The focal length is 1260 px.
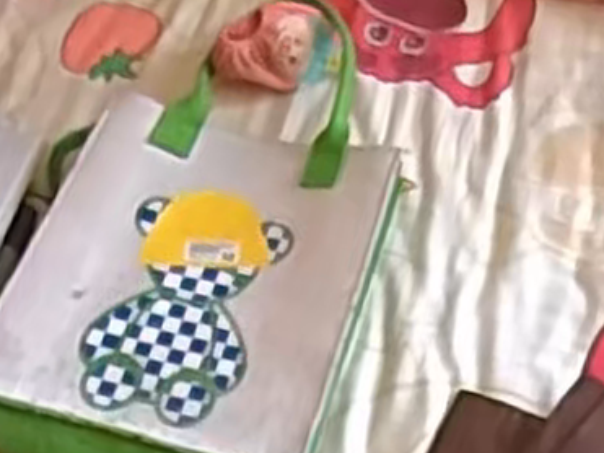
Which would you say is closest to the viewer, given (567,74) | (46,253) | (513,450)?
(513,450)

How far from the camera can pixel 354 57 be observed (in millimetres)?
1089

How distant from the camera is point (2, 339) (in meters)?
0.928

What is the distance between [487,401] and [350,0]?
0.431 m

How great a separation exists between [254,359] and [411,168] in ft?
0.744

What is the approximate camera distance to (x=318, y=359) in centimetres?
92.1

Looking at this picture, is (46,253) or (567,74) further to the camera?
(567,74)

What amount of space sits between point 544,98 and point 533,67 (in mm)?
39

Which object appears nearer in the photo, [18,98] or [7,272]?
[7,272]

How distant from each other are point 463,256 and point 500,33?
0.248m

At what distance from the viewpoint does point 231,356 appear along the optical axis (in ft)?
3.087

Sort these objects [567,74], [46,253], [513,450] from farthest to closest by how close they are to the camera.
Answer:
[567,74] > [46,253] > [513,450]

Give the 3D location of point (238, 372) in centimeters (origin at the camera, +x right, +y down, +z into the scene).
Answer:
(-4.5, 10.4, 93.0)

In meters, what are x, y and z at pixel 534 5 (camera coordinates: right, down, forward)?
(0.216, -0.206, 1.157)

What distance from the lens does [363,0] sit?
3.835 ft

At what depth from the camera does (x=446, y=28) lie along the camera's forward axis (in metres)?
1.147

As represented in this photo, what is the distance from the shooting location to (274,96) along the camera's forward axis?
1105mm

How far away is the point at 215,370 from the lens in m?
0.932

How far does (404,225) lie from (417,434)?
0.189 metres

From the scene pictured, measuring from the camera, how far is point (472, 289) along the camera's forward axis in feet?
3.223

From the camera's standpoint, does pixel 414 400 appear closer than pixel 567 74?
Yes

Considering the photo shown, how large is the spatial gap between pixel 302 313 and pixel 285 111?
22.6cm

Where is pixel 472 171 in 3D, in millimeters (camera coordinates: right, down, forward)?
(143, -45, 1049)
